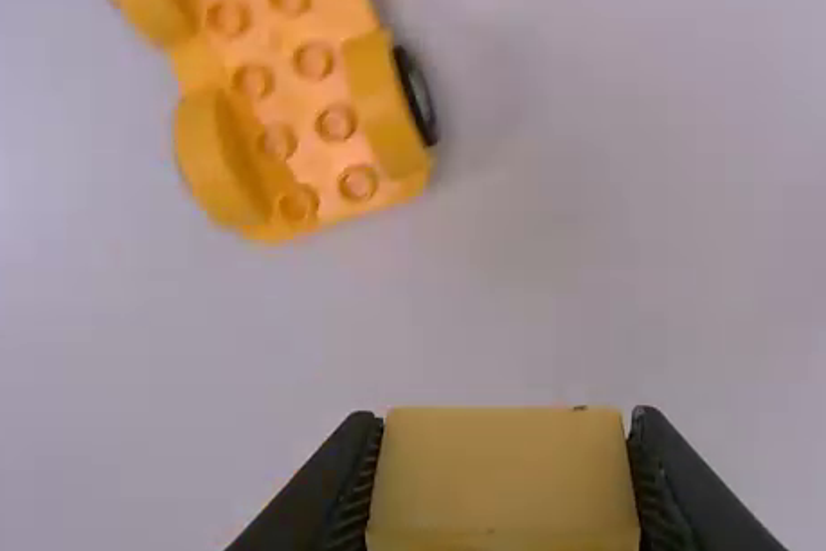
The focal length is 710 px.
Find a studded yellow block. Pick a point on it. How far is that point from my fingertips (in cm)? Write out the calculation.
Where the fingertips would meet: at (502, 448), depth ~ 9.5 cm
Studded yellow block: at (501, 506), depth ~ 8.2 cm
Forward = object depth - fingertip depth = 8.2 - 9.5 = -1.3 cm
Right of the fingertips ~ 0.0 cm
Down from the fingertips ~ 0.2 cm
Straight-line distance = sqrt(forward**2 + right**2 + down**2) = sqrt((-1.3)**2 + 0.0**2 + 0.2**2) = 1.3 cm
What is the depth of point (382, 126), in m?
0.164
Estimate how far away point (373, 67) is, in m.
0.164
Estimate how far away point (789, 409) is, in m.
0.209
